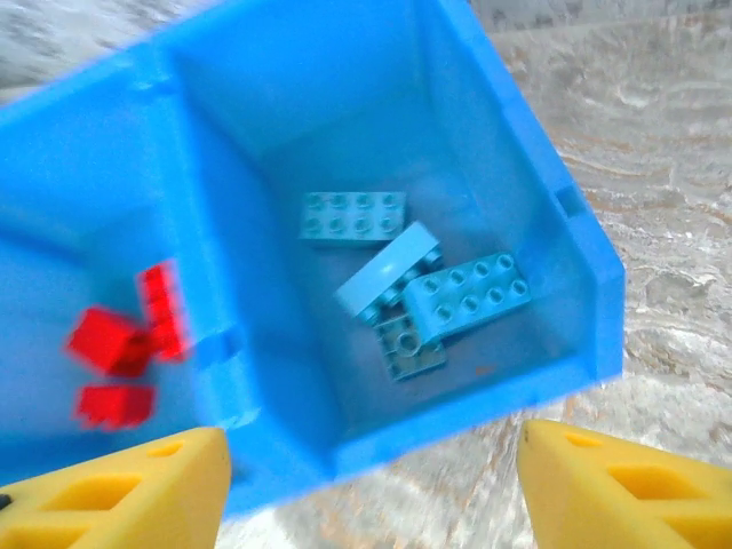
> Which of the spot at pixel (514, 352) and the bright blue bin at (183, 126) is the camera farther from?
the spot at pixel (514, 352)
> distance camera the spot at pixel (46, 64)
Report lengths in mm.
399 mm
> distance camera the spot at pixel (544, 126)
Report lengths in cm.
29.3 cm
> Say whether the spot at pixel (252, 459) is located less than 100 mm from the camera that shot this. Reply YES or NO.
NO
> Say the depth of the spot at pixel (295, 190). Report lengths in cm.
31.4 cm
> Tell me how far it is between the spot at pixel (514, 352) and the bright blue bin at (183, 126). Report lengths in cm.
21.3 cm
